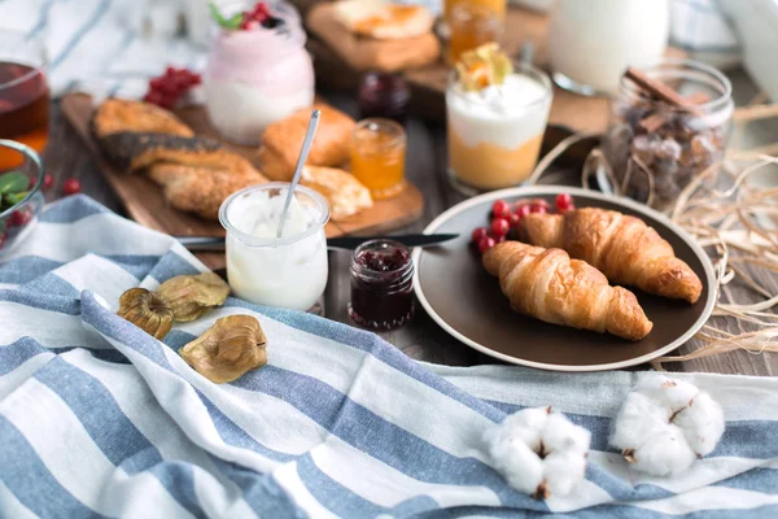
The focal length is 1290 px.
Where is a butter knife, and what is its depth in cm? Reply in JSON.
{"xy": [331, 241], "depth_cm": 96.2}
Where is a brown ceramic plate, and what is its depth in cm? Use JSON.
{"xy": [538, 339], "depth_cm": 87.5}
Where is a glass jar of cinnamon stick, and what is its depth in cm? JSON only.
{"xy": [667, 129], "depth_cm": 99.4}
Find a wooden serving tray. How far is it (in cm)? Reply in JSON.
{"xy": [187, 223], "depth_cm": 101.4}
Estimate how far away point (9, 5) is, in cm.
126.5
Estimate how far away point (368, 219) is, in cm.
102.0
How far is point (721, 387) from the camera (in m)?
0.847
